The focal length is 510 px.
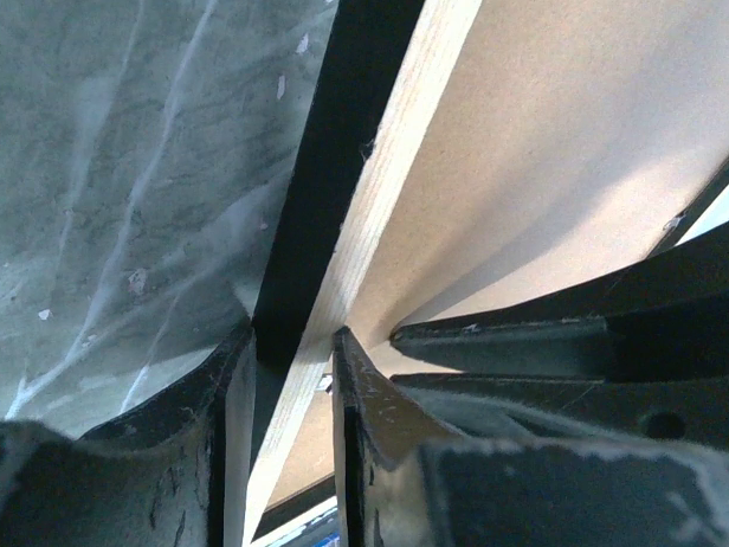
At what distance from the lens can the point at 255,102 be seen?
10.0 centimetres

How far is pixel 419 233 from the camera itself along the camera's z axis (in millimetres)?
159

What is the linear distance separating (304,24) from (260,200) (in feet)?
0.13

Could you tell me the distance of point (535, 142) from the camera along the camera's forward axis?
0.17m

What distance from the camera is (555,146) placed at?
177mm

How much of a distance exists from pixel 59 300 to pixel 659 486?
0.346 ft

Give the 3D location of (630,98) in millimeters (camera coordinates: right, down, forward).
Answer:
(94, -62, 190)

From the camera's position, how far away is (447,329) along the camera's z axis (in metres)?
0.17

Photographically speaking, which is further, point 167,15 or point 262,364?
point 262,364

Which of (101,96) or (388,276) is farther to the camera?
(388,276)

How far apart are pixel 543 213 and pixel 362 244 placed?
11.1cm

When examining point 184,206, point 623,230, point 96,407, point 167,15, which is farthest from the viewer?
point 623,230

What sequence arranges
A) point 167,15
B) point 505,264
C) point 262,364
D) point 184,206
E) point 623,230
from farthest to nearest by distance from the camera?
1. point 623,230
2. point 505,264
3. point 262,364
4. point 184,206
5. point 167,15

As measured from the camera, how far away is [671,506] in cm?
3.3

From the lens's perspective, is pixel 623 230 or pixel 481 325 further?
pixel 623 230

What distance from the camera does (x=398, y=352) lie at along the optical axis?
0.682ft

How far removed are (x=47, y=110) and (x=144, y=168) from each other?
0.02 metres

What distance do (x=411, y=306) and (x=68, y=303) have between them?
0.12m

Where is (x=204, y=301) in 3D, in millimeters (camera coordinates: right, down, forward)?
(-42, 7, 129)

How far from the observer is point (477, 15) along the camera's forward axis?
11.6 centimetres

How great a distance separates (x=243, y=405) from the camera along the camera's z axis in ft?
0.37

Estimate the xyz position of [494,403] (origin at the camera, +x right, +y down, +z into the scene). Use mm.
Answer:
(37, 38, 153)

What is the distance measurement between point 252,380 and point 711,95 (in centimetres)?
24.1
